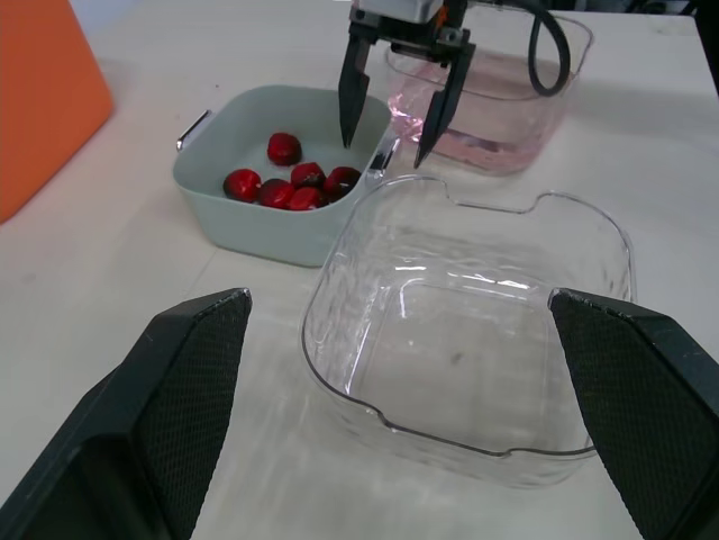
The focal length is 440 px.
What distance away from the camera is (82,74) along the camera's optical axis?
17.12 inches

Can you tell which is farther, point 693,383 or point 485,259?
point 485,259

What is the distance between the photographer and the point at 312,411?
0.258 meters

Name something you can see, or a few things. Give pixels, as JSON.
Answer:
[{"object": "clear bowl", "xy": [472, 326]}]

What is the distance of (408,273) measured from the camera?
1.030 feet

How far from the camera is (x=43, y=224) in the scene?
0.380m

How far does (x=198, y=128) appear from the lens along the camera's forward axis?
351mm

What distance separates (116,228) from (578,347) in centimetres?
37.7

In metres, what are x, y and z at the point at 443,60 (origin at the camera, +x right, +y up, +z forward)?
(0.055, 0.138, 0.295)

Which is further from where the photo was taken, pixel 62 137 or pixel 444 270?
pixel 62 137

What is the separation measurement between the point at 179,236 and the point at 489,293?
24.4 cm

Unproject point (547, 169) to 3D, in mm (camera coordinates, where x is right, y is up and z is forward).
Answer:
(161, 84, 379)

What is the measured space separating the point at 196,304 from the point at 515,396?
0.221m

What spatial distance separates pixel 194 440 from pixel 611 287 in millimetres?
238

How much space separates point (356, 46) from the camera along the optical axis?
0.295m

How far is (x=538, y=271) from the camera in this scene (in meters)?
0.311

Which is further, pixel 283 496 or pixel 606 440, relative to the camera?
pixel 283 496

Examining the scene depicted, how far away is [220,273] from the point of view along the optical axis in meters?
0.328
